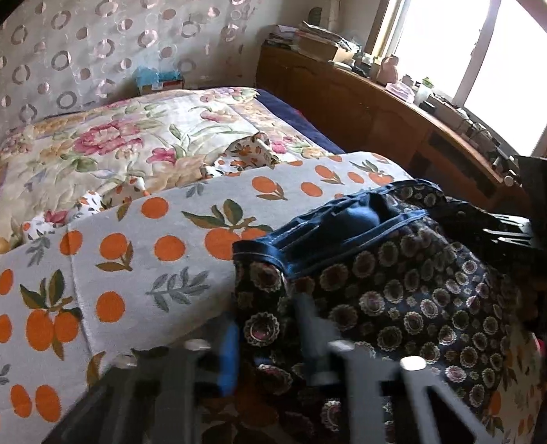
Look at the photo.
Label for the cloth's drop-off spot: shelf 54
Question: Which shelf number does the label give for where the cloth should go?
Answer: The label says the cloth should go on shelf 54.

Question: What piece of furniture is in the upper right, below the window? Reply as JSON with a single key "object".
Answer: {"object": "wooden desk"}

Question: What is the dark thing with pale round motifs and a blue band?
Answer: A folded piece of printed cloth

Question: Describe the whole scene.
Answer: A bed covered with patterned fabrics fills most of the view, with a dark printed cloth item lying on top of it. Behind it are a pale patterned curtain and a brown wooden piece of furniture with small items on top, next to a bright window. Blurry dark gripper parts show at the bottom and right edges.

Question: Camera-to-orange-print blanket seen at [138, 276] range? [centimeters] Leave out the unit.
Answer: 12.4

